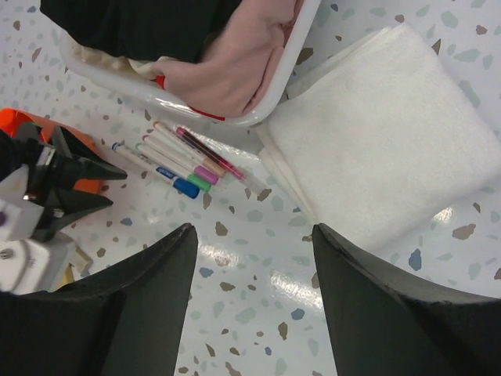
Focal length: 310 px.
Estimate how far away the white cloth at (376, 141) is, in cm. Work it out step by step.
True size ≈ 18.5 cm
Edges: (296, 199), (456, 86)
Size in the image = √((456 − 296)² + (199 − 86)²) = 196 px
Depth = focal length × true size ÷ size in the image = 310 × 18.5 ÷ 196 = 29.3 cm
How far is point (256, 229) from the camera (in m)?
0.366
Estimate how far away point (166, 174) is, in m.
0.391
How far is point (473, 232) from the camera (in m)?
0.300
